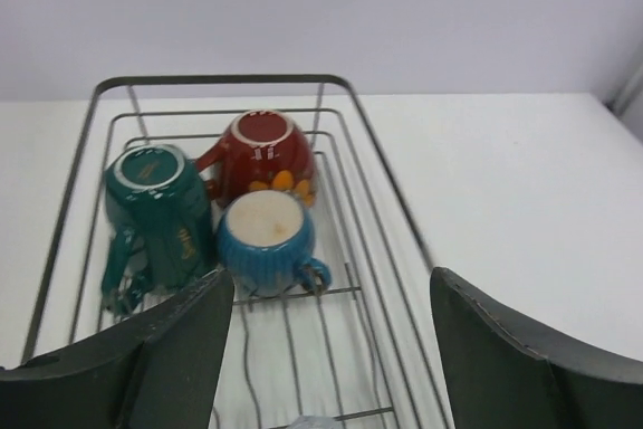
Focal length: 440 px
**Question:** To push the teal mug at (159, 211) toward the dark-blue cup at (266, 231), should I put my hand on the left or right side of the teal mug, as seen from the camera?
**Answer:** Left.

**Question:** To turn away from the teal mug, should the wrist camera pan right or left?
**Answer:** Right.

